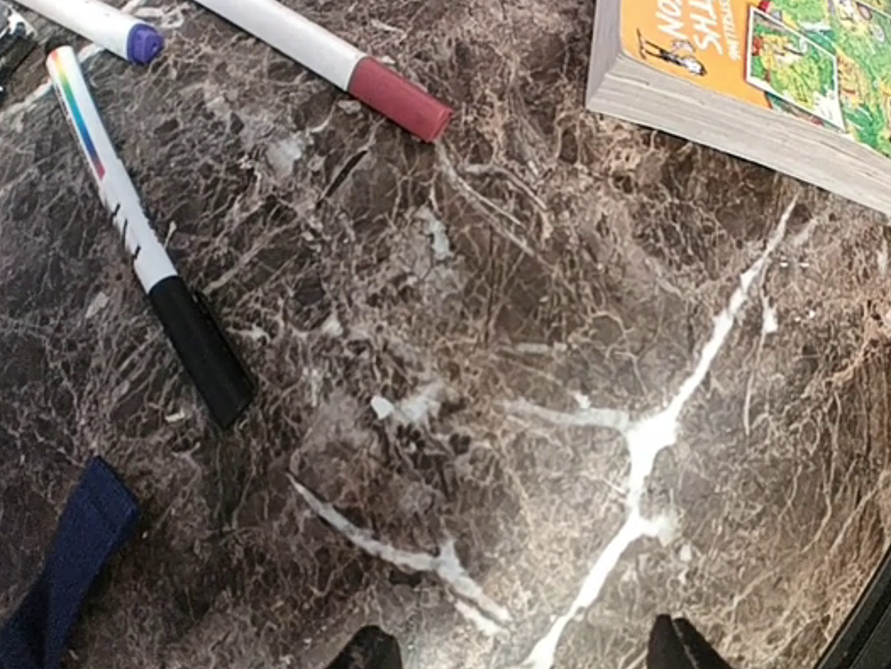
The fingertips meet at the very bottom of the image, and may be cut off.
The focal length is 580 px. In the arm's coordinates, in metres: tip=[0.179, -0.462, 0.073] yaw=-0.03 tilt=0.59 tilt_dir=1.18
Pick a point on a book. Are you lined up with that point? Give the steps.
Book: pixel (766, 48)
Spot straight below the gripper: (474, 570)
Error right in the picture ~ 0.090 m
Error up in the picture ~ 0.156 m
Picture right, in the arm's axes = (cos(yaw), sin(yaw)) = (cos(-0.03), sin(-0.03)) = (1.000, -0.030)
Picture up, in the arm's axes = (-sin(yaw), cos(yaw)) = (0.030, 1.000)
Move = error right * picture right + error up * picture up = 0.090 * (1.000, -0.030) + 0.156 * (0.030, 1.000) = (0.095, 0.153) m
Target = tip + move = (0.179, -0.462) + (0.095, 0.153) = (0.274, -0.309) m
Length of the move = sqrt(0.095**2 + 0.153**2) = 0.180 m
Lined up (within 0.02 m)? 0.180 >= 0.02, so no
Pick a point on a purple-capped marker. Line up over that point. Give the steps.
Purple-capped marker: pixel (88, 17)
Spot straight below the gripper: (474, 570)
Error right in the picture ~ -0.129 m
Error up in the picture ~ 0.164 m
Picture right, in the arm's axes = (cos(yaw), sin(yaw)) = (cos(-0.03), sin(-0.03)) = (1.000, -0.030)
Picture up, in the arm's axes = (-sin(yaw), cos(yaw)) = (0.030, 1.000)
Move = error right * picture right + error up * picture up = -0.129 * (1.000, -0.030) + 0.164 * (0.030, 1.000) = (-0.124, 0.168) m
Target = tip + move = (0.179, -0.462) + (-0.124, 0.168) = (0.055, -0.294) m
Length of the move = sqrt((-0.124)**2 + 0.168**2) = 0.209 m
Already lined up (within 0.02 m)? 0.209 >= 0.02, so no
